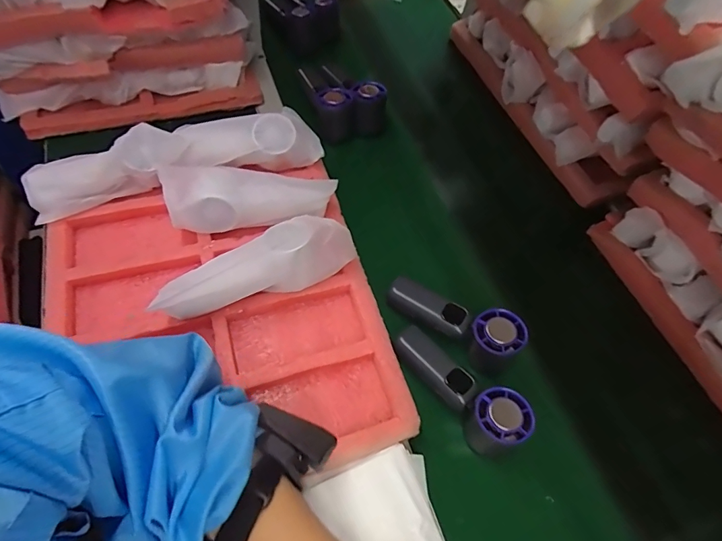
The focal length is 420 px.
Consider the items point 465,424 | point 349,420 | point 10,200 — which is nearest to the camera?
point 349,420

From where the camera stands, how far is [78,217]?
463 millimetres

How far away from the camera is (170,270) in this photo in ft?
1.503

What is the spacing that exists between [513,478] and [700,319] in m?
0.283

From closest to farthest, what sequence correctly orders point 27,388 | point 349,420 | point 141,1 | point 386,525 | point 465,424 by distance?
1. point 27,388
2. point 386,525
3. point 349,420
4. point 465,424
5. point 141,1

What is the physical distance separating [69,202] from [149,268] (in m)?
0.124

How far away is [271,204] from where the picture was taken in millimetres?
469

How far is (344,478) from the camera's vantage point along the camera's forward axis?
367 mm

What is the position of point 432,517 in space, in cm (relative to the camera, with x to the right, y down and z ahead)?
(6.2, 22.0, 37.7)

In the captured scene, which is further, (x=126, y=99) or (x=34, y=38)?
(x=126, y=99)

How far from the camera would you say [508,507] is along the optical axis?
0.486m

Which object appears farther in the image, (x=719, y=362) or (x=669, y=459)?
(x=669, y=459)

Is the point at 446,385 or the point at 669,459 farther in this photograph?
the point at 669,459

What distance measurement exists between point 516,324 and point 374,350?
0.152m

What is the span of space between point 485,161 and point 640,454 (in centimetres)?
58.9

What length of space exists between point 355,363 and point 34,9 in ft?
1.758

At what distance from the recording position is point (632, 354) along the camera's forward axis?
0.675 m

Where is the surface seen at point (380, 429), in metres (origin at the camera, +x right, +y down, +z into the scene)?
(0.017, 0.152, 0.400)

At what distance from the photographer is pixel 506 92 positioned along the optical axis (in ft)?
2.240

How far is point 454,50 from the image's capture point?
0.868 m

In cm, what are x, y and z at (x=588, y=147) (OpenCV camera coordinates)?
(31.8, -17.4, 61.2)

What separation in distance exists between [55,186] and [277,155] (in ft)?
0.835

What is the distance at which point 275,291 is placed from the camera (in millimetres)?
446
